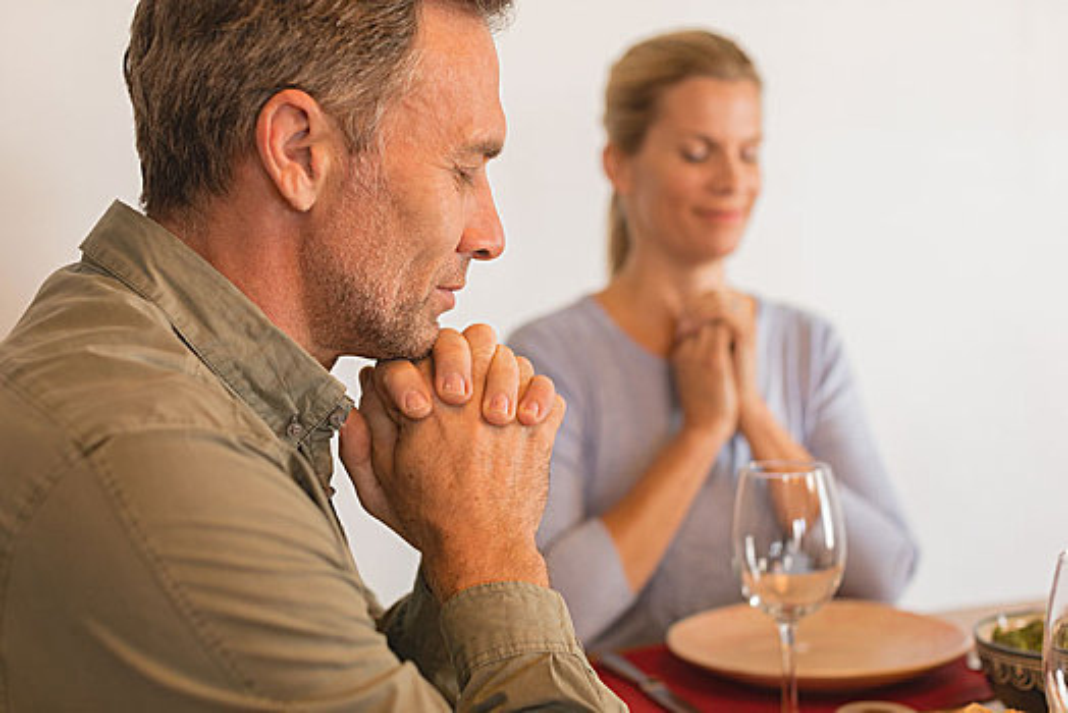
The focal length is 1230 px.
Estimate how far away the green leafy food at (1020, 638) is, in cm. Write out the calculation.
Endpoints: (991, 636), (1043, 636)
Physical size ≈ 5.0 cm
Apparent size = 1043 - 991 = 52 px
Depth = focal length * physical size / apparent size = 1230 * 5.0 / 52 = 118.3 cm
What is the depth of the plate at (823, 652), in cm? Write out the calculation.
Endpoints: (666, 645), (971, 645)
Physical size ≈ 34.1 cm
Apparent size = 971 - 666 = 305 px
Depth = focal length * physical size / apparent size = 1230 * 34.1 / 305 = 137.5 cm
